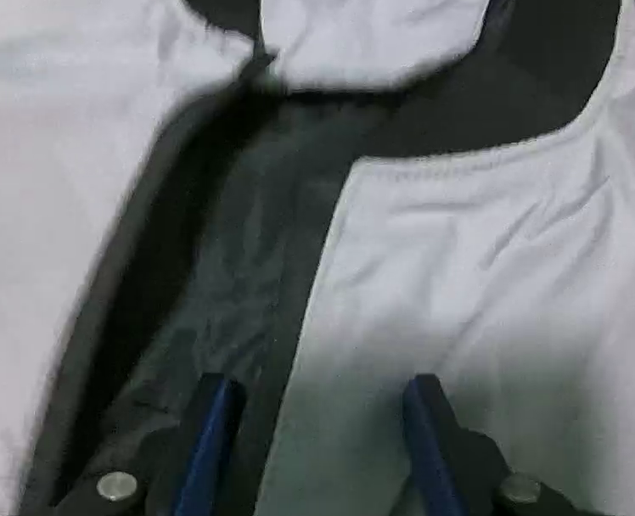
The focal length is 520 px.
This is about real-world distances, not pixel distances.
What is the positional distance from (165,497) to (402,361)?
54mm

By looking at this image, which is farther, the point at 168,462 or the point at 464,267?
the point at 464,267

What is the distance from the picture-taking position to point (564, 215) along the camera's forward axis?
0.112 metres

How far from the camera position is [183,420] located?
3.48 inches

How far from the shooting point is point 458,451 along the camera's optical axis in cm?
8.4

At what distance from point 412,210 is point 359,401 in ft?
0.135

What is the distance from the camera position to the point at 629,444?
99 mm

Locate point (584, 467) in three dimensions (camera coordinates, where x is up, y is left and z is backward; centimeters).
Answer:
(-4.7, -5.9, -9.8)

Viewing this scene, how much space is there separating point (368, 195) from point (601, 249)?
0.058m

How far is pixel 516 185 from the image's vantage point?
0.113 meters

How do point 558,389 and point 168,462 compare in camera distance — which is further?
point 558,389

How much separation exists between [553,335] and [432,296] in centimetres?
3.0

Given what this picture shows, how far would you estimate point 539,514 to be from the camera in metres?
0.067

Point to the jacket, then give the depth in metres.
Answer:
(532, 284), 0.109 metres

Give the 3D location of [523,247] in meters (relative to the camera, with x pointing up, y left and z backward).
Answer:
(0.002, -0.046, -0.110)

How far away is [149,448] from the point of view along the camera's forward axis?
0.092 metres

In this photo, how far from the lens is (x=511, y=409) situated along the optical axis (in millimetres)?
102
